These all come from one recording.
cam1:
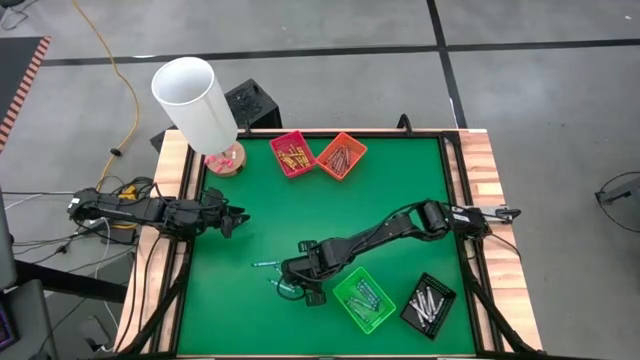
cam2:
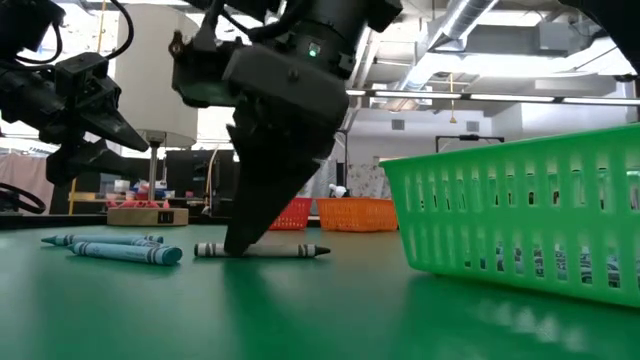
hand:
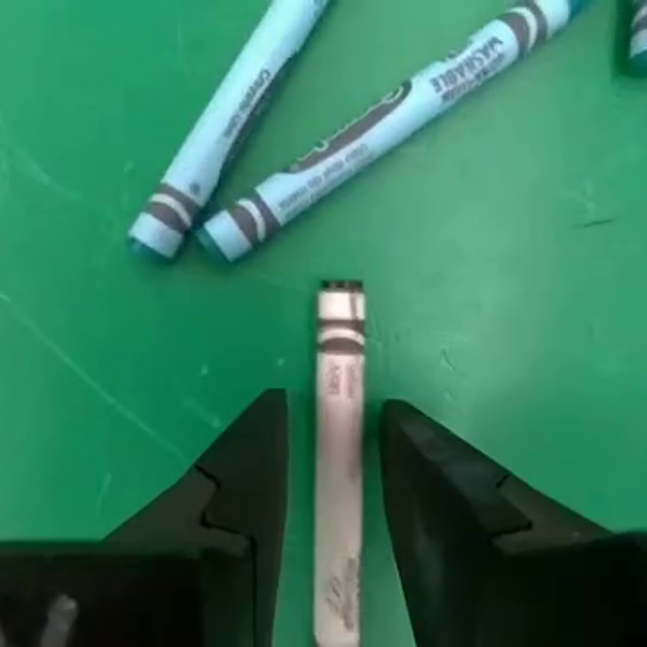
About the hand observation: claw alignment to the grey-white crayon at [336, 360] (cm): right by 0, up by 1
